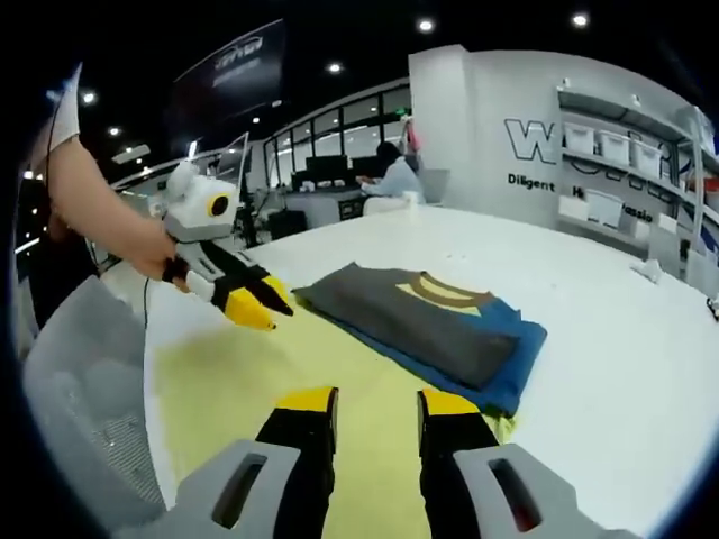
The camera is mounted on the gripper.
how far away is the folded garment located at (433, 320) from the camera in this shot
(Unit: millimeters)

290 mm.

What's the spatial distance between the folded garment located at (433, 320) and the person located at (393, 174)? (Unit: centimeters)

202.6 cm.

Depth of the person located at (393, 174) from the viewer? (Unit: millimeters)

2029 mm.

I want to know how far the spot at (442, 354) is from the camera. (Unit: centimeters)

23.6 cm.

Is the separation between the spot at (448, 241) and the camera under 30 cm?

No.

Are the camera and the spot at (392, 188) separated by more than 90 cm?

Yes.

